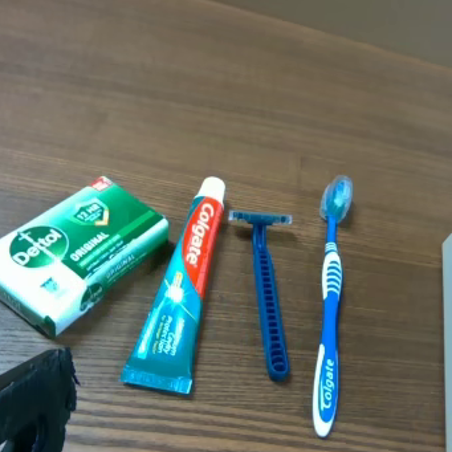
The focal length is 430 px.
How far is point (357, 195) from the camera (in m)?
0.365
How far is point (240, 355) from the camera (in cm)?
24.1
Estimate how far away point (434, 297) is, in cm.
31.2
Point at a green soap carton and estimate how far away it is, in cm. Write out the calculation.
Location: (48, 269)
Opposite edges: (6, 302), (132, 198)
Size in the image = sqrt((132 - 6)^2 + (302 - 198)^2) = 163 px
Physical size ≈ 8.5 cm
Distance = focal length * physical size / size in the image = 430 * 8.5 / 163 = 22.4 cm
